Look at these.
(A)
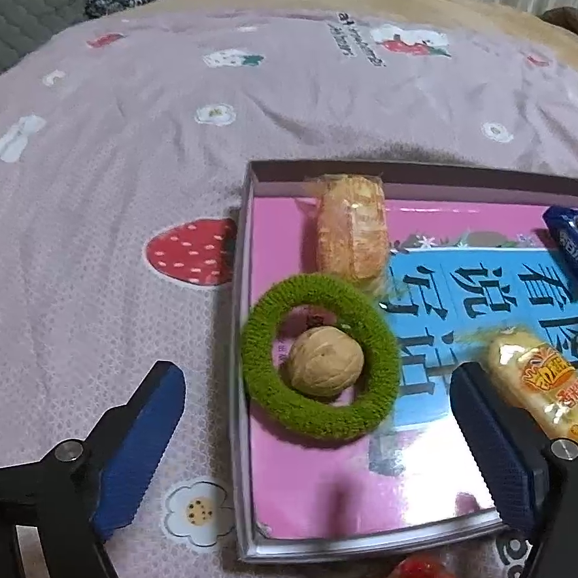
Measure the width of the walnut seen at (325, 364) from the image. 0.034 m
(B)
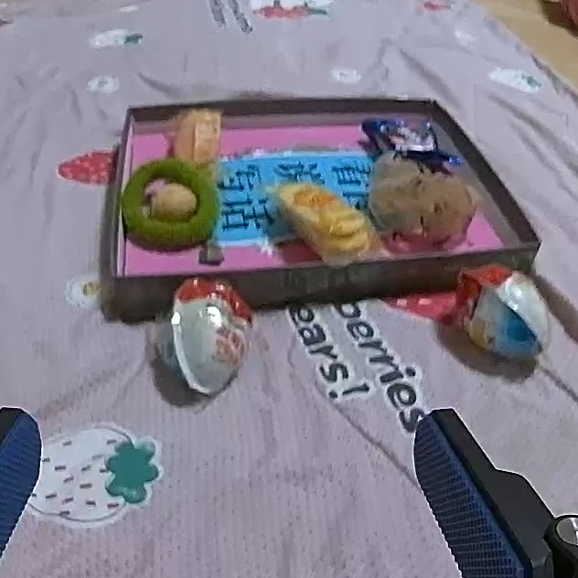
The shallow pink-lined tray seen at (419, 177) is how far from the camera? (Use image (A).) 0.281 m
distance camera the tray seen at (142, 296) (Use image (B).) 0.356 m
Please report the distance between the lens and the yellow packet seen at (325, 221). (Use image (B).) 0.371 m
